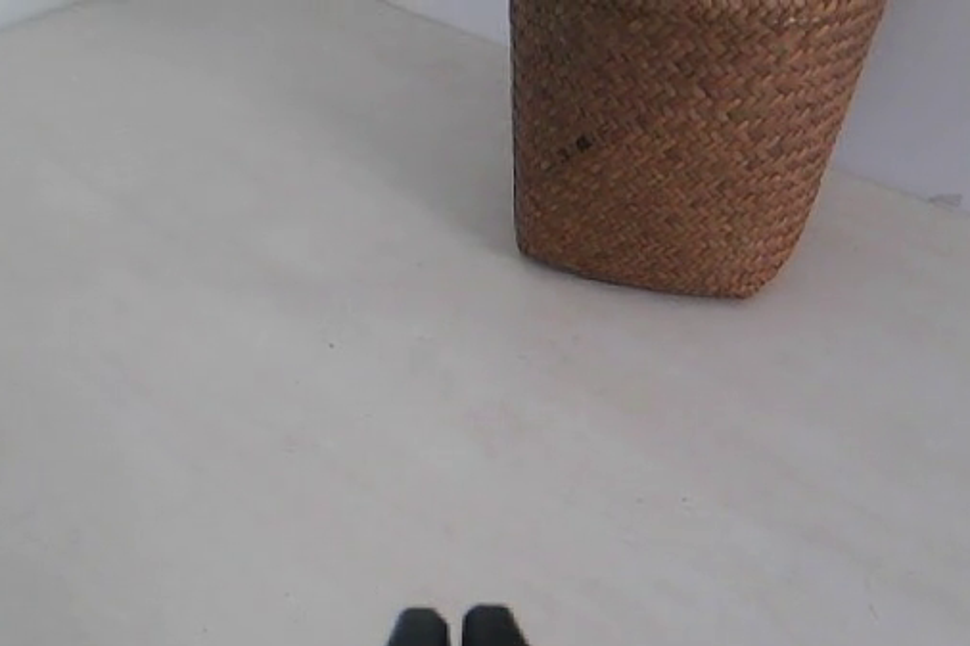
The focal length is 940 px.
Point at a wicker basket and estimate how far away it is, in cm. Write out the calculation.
Pixel: (679, 135)
Opposite edges: (514, 149), (832, 149)
Size in the image = 832 - 514 = 318 px
Physical size ≈ 17.6 cm
Depth = focal length × physical size / size in the image = 940 × 17.6 / 318 = 52.0 cm
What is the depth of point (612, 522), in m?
0.452
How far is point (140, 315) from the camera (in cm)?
57.5
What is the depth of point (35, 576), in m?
0.439
